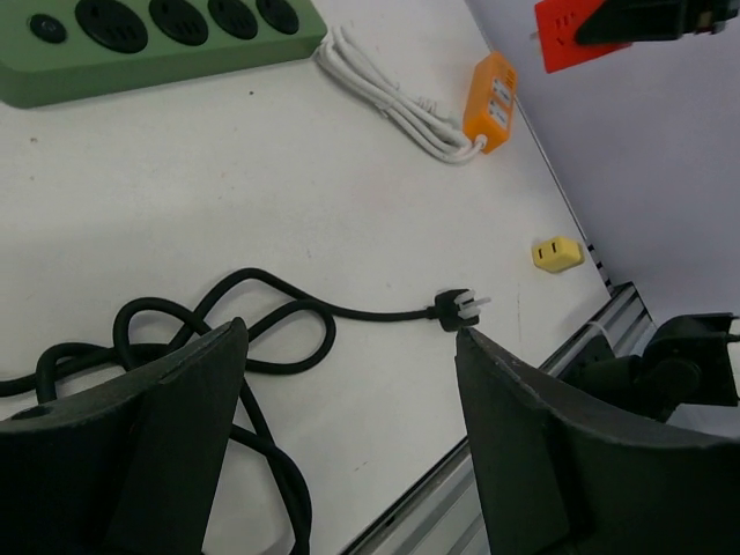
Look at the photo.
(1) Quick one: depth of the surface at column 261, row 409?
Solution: Looks like 26.7 centimetres.
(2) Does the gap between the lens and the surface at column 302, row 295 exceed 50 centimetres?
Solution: no
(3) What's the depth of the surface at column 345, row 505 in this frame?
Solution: The surface at column 345, row 505 sits about 28.0 centimetres away.
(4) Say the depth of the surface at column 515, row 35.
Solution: Approximately 70.6 centimetres.
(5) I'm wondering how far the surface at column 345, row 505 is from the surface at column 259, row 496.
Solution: Estimated: 5.9 centimetres.
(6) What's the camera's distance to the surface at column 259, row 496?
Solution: I'd say 24.9 centimetres.
